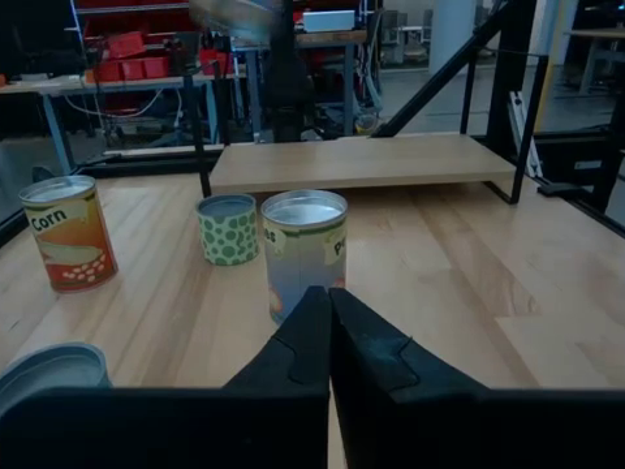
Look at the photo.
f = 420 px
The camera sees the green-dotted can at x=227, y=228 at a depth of 437mm.
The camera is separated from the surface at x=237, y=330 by 357mm.
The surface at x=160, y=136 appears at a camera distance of 3928mm.
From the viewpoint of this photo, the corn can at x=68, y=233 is 392mm away.
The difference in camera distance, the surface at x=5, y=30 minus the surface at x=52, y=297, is 2745mm.
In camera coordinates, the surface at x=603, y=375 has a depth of 303mm.
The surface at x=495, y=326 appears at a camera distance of 353mm.
